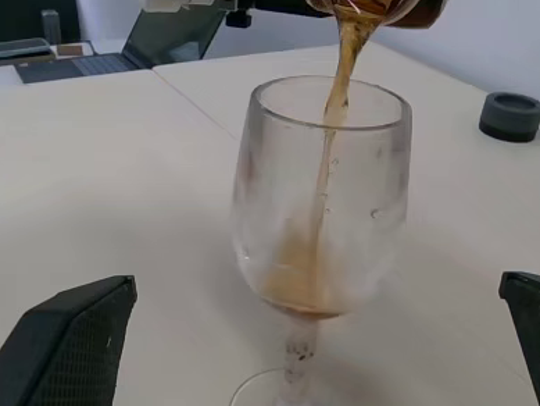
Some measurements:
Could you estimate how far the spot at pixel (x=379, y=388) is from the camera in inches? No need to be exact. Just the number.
12
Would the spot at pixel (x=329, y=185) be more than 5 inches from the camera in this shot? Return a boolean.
True
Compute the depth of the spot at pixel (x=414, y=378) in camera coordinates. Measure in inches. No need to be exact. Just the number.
12
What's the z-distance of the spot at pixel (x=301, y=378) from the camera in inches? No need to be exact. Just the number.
10
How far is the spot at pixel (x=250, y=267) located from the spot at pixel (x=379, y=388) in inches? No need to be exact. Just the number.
5
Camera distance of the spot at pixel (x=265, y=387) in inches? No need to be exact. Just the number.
12
